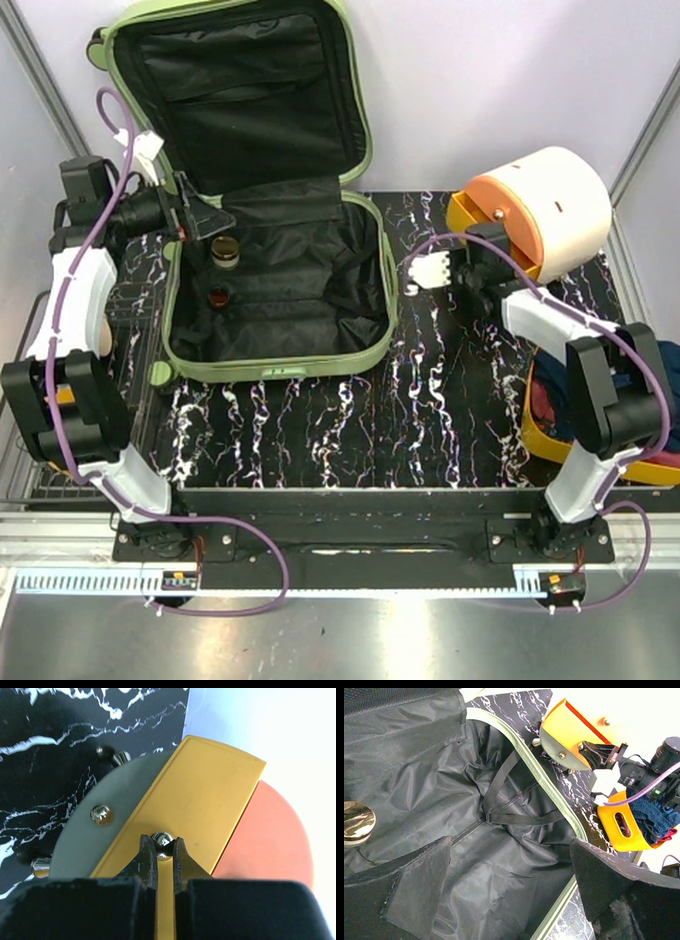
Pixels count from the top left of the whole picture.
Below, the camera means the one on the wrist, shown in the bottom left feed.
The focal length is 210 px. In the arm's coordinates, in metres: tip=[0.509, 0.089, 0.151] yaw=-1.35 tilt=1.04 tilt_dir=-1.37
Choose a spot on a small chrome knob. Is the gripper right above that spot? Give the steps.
Small chrome knob: pixel (163, 840)
Spot straight below the gripper: (42, 779)
Error right in the picture ~ -0.002 m
Error up in the picture ~ 0.004 m
Picture right, in the arm's axes = (cos(yaw), sin(yaw)) = (cos(-1.35), sin(-1.35)) = (0.219, -0.976)
Picture up, in the arm's axes = (-sin(yaw), cos(yaw)) = (0.976, 0.219)
Move = error right * picture right + error up * picture up = -0.002 * (0.219, -0.976) + 0.004 * (0.976, 0.219) = (0.003, 0.003) m
Goal = tip + move = (0.509, 0.089) + (0.003, 0.003) = (0.512, 0.092) m
Distance to move = sqrt(0.003**2 + 0.003**2) = 0.004 m
Lined up (within 0.02 m)? 0.004 < 0.02, so yes
